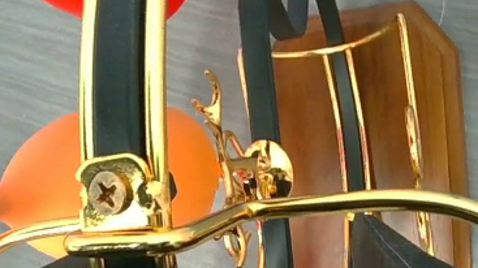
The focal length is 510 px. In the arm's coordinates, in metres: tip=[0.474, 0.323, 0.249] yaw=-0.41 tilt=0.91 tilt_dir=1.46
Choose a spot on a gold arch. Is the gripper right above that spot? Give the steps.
Gold arch: at (129, 40)
Spot straight below the gripper: (251, 224)
Error right in the picture ≈ -0.008 m
Error up in the picture ≈ 0.044 m
Picture right, in the arm's axes = (cos(yaw), sin(yaw)) = (cos(-0.41), sin(-0.41)) = (0.917, -0.399)
Picture up, in the arm's axes = (-sin(yaw), cos(yaw)) = (0.399, 0.917)
Move = error right × picture right + error up × picture up = -0.008 × (0.917, -0.399) + 0.044 × (0.399, 0.917) = (0.010, 0.044) m
Goal = tip + move = (0.474, 0.323) + (0.010, 0.044) = (0.484, 0.367) m
Length of the move = √(0.010² + 0.044²) = 0.045 m
Lined up (within 0.02 m)? 0.045 ≥ 0.02, so no
